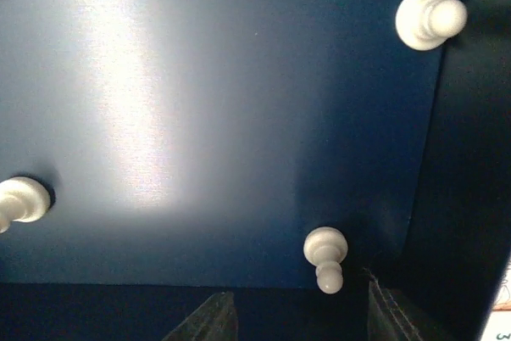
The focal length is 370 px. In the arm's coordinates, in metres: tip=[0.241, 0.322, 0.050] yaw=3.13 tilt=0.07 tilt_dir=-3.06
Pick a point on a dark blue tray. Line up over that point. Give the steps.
Dark blue tray: pixel (197, 103)
Going straight down, the gripper lands at: (303, 232)
Offset right in the image ≈ -0.032 m
Offset up in the image ≈ 0.047 m
Image right, in the arm's axes = (cos(yaw), sin(yaw)) = (cos(3.13), sin(3.13)) = (-1.000, 0.012)
Image up, in the arm's axes = (-sin(yaw), cos(yaw)) = (-0.012, -1.000)
Move = offset right × image right + offset up × image up = -0.032 × (-1.000, 0.012) + 0.047 × (-0.012, -1.000) = (0.031, -0.047) m
Goal = tip + move = (0.241, 0.322) + (0.031, -0.047) = (0.272, 0.275) m
Distance to move = √(0.031² + (-0.047)²) = 0.056 m
Lined up already (within 0.02 m)? 0.056 ≥ 0.02, so no
